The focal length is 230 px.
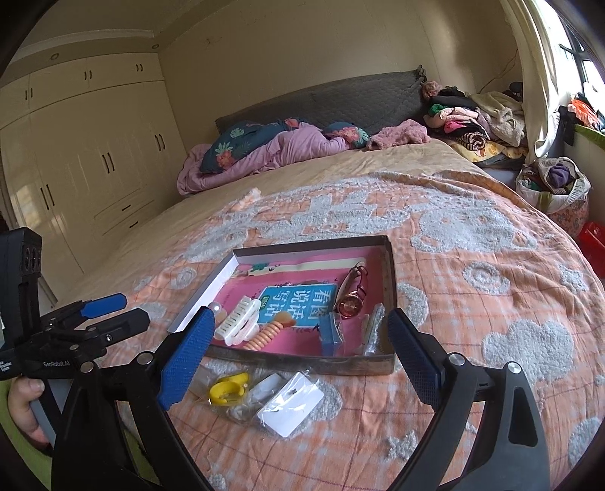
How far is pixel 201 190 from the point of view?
63.89 inches

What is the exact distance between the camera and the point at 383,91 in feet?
5.10

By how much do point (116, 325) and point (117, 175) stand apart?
248.9 cm

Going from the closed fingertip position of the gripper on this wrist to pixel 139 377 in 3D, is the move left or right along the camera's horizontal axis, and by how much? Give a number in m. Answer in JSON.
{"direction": "left", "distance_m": 0.058}

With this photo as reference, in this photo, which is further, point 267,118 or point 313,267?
point 267,118

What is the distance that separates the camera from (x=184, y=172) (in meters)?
1.65

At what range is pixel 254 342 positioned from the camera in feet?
0.87

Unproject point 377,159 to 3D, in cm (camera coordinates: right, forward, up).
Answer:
(38.1, 104.5, 43.6)

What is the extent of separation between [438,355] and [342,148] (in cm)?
155.8

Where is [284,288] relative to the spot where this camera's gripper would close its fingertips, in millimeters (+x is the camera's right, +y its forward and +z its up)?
(-26, 237, -28)

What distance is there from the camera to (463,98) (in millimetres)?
1145

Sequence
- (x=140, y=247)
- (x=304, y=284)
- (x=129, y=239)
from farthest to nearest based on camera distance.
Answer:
(x=129, y=239), (x=140, y=247), (x=304, y=284)

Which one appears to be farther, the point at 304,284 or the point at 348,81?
the point at 348,81

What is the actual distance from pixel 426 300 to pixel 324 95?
2064 millimetres

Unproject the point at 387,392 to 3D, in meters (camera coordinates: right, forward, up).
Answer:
(0.086, 0.186, -0.142)

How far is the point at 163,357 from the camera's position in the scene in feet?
0.23

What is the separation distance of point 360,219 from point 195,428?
50.4 cm

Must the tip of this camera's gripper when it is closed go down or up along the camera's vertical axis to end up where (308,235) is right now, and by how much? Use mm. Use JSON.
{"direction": "up", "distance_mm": 66}

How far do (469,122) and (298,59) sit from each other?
5.505 feet

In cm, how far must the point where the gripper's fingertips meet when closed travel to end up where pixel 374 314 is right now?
14.5

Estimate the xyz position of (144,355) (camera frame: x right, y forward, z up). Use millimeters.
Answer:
(-61, 68, -42)

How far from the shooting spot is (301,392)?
195 mm

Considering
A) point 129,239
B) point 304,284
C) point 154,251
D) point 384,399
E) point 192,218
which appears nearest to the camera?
point 384,399

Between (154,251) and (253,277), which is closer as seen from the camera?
(253,277)

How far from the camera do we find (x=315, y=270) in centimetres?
39.1

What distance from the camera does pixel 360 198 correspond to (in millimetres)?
638

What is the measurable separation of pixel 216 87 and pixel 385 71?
184.0cm
